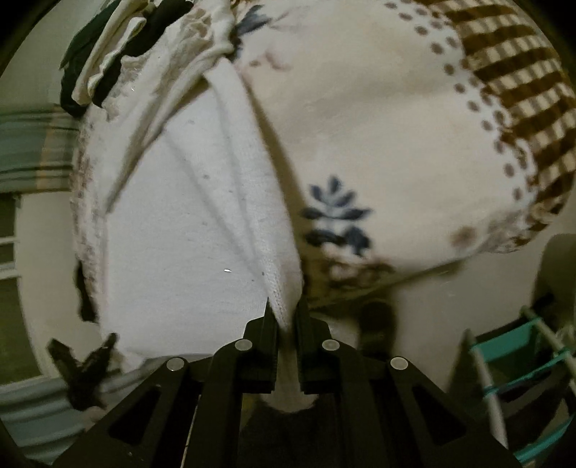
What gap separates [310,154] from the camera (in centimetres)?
13.5

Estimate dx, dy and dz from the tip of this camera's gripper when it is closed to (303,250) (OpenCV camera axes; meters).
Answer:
(0.008, -0.033, 0.009)

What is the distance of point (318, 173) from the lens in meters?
0.134

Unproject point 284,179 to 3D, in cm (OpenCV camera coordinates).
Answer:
(-0.3, -4.3, 14.0)

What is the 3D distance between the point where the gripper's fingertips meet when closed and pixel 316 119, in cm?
12.1

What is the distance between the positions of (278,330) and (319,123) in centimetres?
12.6

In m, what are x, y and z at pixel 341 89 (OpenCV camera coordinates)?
(0.035, -0.105, 0.121)

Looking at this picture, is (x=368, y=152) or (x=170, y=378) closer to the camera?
(x=170, y=378)

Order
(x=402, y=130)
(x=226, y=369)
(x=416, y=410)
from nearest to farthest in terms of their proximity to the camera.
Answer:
(x=416, y=410), (x=226, y=369), (x=402, y=130)

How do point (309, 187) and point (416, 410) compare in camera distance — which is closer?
point (416, 410)

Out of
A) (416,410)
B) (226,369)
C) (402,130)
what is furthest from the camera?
(402,130)

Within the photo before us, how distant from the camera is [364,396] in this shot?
51 mm

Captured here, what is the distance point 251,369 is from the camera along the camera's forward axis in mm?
70

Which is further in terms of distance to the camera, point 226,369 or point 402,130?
point 402,130

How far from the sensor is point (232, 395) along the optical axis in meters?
0.053

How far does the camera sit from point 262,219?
11.7cm

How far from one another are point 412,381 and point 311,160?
130mm

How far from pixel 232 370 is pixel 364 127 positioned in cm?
14.5

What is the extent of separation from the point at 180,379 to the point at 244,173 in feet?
0.357

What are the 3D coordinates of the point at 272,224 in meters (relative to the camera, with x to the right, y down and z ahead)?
(-0.009, -0.011, 0.117)

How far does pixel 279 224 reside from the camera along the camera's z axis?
0.388ft

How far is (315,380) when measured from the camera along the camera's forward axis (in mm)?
66

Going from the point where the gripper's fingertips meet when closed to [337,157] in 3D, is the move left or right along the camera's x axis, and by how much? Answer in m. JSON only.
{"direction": "right", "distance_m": 0.029}

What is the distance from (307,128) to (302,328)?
12.1 centimetres

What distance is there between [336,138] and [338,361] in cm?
12.5

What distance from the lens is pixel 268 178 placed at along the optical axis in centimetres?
12.2
